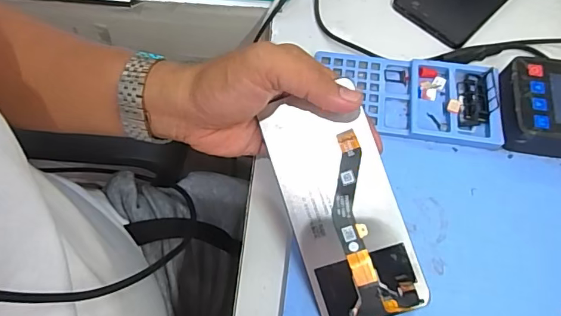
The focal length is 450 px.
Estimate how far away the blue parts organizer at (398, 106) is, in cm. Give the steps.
Edges: (315, 57), (497, 81)
True span ≈ 15.0 cm
Apparent span = √((497 − 315)² + (81 − 57)²) = 184 px
Distance = focal length × true span / apparent span = 450 × 15.0 / 184 = 36.7 cm
